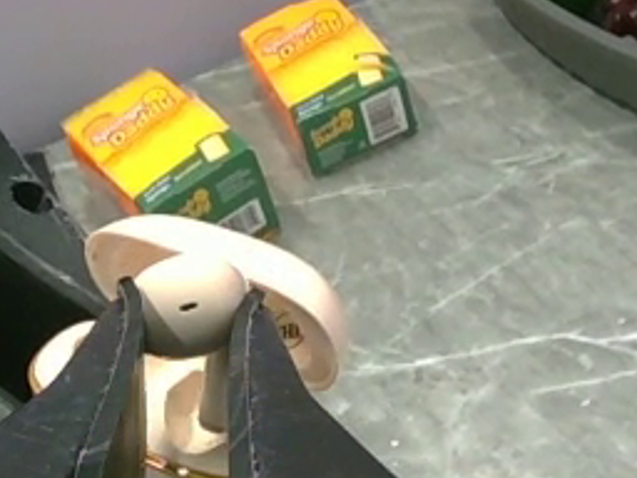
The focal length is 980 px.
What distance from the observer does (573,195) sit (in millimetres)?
555

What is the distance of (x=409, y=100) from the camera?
1.978ft

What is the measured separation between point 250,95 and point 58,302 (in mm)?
518

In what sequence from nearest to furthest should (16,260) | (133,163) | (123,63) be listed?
(16,260) → (133,163) → (123,63)

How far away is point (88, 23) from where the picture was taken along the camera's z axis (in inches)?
27.63

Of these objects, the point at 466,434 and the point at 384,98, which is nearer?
the point at 466,434

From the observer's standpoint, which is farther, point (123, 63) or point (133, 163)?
point (123, 63)

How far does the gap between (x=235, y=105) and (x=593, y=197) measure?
261 mm

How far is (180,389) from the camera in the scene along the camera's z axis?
0.159m

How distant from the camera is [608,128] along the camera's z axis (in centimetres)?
58.4

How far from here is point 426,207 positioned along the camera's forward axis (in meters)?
0.575

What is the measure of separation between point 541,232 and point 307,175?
0.501ft

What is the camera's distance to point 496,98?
0.625 meters

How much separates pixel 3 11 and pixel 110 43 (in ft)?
0.273

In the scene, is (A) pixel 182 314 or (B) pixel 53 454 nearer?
(B) pixel 53 454

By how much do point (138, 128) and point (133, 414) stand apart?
0.490 m

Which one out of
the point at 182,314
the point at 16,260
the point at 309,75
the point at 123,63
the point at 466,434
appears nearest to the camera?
the point at 182,314

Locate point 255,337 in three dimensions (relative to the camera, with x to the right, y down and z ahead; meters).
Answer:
(-0.008, 0.013, 0.127)

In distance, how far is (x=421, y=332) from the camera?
515 millimetres

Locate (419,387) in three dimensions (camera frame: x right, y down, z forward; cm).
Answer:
(4.9, 7.3, 49.2)

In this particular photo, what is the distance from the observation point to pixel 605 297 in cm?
50.3

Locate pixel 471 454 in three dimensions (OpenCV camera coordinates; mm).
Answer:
(69, 98, 460)

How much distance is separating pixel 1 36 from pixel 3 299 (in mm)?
530
